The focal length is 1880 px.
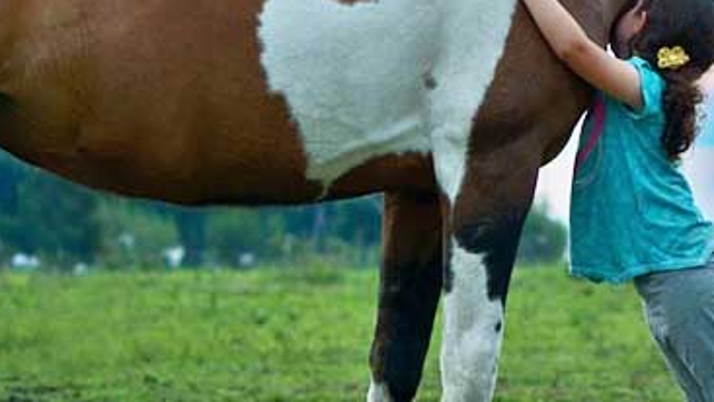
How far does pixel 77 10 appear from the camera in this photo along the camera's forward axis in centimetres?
537

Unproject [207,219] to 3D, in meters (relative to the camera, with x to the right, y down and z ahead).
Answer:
(-5.22, 0.65, 65.46)

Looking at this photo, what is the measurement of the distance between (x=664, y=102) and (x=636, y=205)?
33 centimetres

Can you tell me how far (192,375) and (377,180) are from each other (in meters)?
8.28

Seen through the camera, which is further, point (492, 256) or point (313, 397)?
point (313, 397)

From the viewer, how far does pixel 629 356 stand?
607 inches

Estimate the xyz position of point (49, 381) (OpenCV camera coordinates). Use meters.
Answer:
(-2.19, 1.29, 13.30)

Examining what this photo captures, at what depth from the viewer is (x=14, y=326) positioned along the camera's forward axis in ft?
57.7

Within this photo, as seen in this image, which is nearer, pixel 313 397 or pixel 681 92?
pixel 681 92

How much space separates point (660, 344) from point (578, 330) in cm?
1208

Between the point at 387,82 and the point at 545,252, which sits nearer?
the point at 387,82

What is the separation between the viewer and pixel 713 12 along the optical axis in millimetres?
6015

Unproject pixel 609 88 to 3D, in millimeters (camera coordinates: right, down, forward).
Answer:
(757, -337, 5672)

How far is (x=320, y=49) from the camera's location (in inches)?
217

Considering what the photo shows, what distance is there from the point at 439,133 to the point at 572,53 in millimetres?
460

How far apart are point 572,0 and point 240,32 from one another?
1104 millimetres

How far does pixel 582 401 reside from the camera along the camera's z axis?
12148mm

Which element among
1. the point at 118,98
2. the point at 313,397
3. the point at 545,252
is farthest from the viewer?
the point at 545,252

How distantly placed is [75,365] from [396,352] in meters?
8.74

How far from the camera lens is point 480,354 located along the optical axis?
5612 mm

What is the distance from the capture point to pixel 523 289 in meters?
26.7

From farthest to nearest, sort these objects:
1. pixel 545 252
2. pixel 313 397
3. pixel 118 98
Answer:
pixel 545 252 > pixel 313 397 > pixel 118 98

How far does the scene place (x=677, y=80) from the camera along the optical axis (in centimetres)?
591
